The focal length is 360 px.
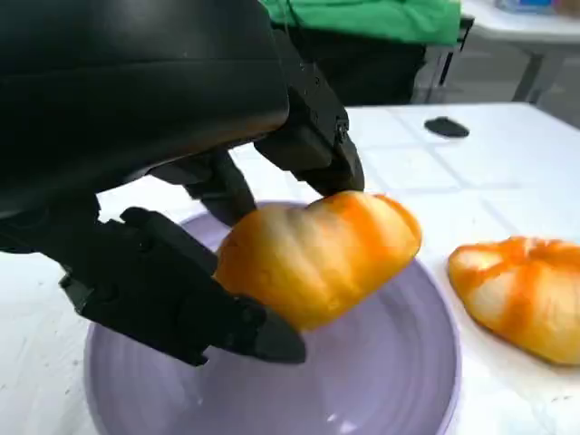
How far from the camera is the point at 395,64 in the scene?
0.712 m

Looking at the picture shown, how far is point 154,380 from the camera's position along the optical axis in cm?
18.9

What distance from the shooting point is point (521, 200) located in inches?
14.03

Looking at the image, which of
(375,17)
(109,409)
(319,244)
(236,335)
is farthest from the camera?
(375,17)

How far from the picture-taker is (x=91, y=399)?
15.8 centimetres

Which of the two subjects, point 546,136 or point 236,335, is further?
point 546,136

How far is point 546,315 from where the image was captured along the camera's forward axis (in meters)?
0.200

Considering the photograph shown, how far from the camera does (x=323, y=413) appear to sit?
18.2cm

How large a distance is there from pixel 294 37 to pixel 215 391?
618 mm

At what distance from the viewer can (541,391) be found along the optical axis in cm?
20.0

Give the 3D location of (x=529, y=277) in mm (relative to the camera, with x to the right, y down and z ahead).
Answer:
(141, 36, 212)

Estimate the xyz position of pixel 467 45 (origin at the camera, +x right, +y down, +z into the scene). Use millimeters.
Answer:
(379, -382, 777)

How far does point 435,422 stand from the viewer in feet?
0.526

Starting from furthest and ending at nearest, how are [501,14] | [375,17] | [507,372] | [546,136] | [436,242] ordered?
[501,14] → [375,17] → [546,136] → [436,242] → [507,372]

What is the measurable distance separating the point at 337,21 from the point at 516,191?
17.98 inches

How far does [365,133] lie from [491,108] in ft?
0.831

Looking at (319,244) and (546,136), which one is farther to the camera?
(546,136)

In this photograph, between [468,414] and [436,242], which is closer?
[468,414]

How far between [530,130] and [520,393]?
430 millimetres

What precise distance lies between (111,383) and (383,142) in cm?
37.6

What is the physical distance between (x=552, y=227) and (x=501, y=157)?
0.442ft

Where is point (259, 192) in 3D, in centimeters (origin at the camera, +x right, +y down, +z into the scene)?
(-3.3, -2.5, 34.0)

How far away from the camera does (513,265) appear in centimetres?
22.5
